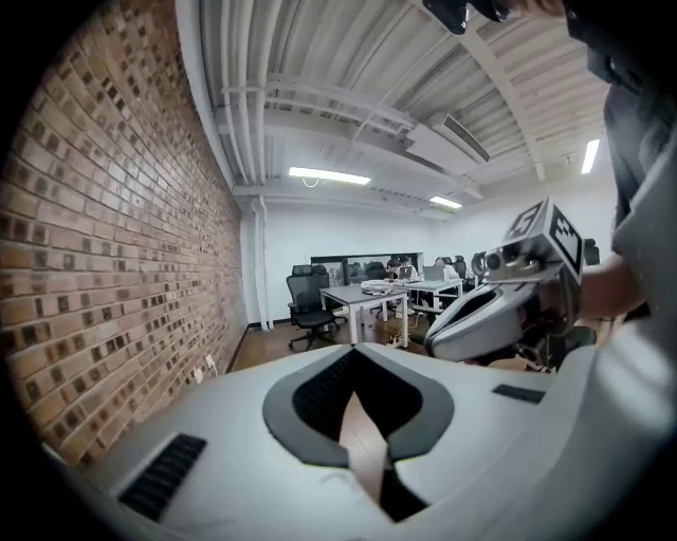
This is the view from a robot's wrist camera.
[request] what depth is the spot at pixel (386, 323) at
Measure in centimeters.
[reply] 262.0
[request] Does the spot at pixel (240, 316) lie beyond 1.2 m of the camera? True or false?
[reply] true
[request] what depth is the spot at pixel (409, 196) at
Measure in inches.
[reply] 155.2
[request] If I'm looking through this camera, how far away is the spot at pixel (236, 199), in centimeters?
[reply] 222.8
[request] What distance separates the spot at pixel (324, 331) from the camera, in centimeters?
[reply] 238.1
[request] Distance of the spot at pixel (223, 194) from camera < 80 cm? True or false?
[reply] false
